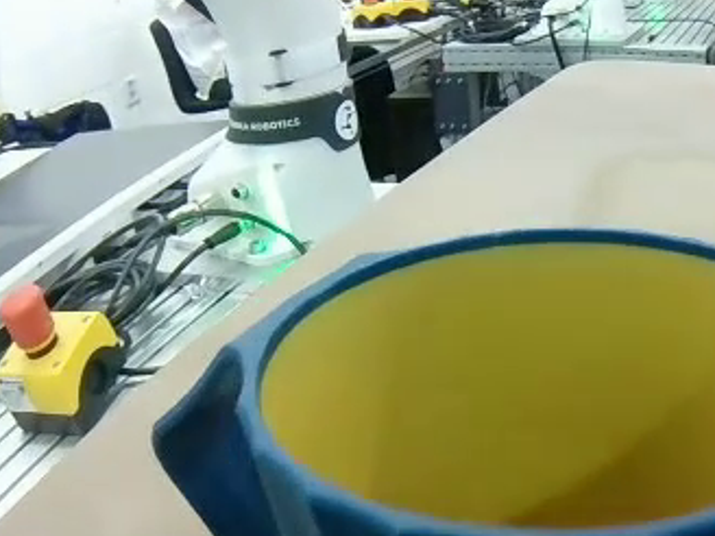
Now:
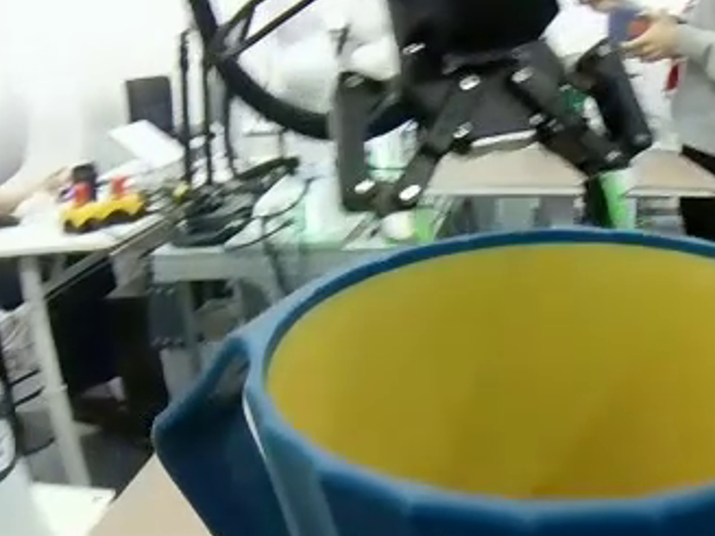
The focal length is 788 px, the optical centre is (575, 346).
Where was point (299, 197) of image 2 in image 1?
[585, 0]
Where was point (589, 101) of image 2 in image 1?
out of view
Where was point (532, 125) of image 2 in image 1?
out of view
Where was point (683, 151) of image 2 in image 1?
out of view
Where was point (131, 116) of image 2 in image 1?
out of view
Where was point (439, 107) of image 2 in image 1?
out of view
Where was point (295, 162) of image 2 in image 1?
out of view
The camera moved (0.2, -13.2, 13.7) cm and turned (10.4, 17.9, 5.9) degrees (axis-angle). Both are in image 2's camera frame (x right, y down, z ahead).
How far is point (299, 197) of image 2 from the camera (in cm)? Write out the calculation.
Same point in image 1: (585, 0)
Lens distortion: too large to triangulate
Depth by eye ≈ 152.4 cm
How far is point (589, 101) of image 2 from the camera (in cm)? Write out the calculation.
Same point in image 1: out of view, so can't triangulate
Depth by eye ≈ 37.1 cm
